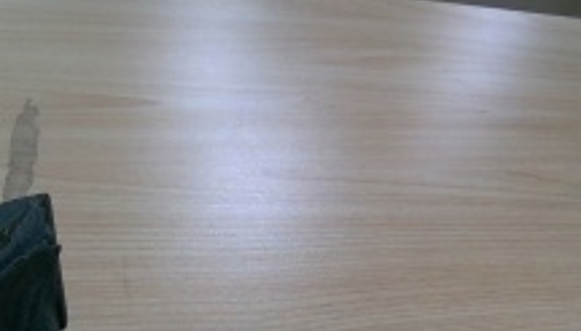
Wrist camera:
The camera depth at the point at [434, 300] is 18.6 cm.
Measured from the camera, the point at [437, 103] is 31.6 cm away.
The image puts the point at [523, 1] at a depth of 178.3 cm.
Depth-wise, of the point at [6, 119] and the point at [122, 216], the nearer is the point at [122, 216].
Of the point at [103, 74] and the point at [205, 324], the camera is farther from the point at [103, 74].
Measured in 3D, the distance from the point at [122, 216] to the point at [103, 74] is 10.4 cm.
